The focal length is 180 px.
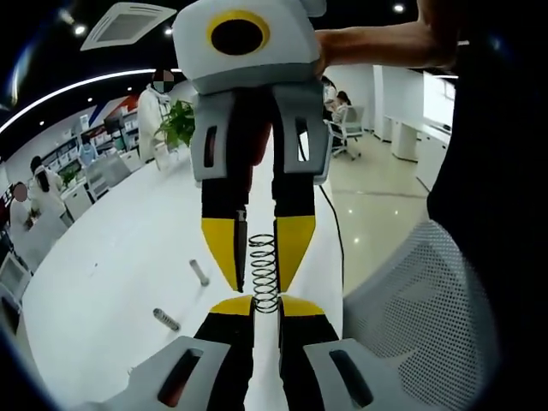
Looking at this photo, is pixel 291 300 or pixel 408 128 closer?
pixel 291 300

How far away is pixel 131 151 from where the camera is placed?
2.382 metres

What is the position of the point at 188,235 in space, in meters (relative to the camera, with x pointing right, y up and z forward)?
(-0.187, -0.049, 0.390)

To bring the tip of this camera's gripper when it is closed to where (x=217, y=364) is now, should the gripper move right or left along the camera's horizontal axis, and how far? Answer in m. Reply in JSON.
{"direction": "left", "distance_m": 0.021}

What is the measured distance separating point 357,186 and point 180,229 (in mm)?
2192

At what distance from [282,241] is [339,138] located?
3.008 m

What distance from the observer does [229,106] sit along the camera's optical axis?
0.094m

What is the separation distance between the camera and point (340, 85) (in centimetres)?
374.6

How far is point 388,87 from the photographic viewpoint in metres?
2.770

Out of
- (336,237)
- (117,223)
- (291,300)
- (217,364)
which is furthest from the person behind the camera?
(117,223)

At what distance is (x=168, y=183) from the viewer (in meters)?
0.675

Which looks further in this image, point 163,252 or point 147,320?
point 163,252

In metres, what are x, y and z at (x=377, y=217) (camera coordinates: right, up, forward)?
(1.068, -0.041, 1.574)

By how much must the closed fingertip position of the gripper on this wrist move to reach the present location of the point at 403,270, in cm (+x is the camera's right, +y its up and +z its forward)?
(14.2, -0.3, 3.5)

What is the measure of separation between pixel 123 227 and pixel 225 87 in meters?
0.582

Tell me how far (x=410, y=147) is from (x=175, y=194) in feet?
12.460

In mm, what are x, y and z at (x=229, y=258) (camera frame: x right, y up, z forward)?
(-22, -25, 97)

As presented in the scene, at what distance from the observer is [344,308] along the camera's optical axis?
0.225 meters

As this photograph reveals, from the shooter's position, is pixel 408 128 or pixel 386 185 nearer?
pixel 386 185

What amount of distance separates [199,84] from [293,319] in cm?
13.7

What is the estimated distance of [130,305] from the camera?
0.233m

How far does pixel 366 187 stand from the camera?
80.44 inches

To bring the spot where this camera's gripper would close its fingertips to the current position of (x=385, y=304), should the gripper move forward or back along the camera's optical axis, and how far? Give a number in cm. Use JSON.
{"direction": "forward", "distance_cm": 4.8}

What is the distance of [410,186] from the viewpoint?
6.505 ft

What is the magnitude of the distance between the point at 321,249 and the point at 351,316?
0.138 m

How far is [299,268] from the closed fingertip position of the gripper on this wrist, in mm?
185

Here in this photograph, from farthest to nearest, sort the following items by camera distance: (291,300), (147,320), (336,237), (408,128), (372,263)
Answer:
(408,128), (372,263), (336,237), (147,320), (291,300)
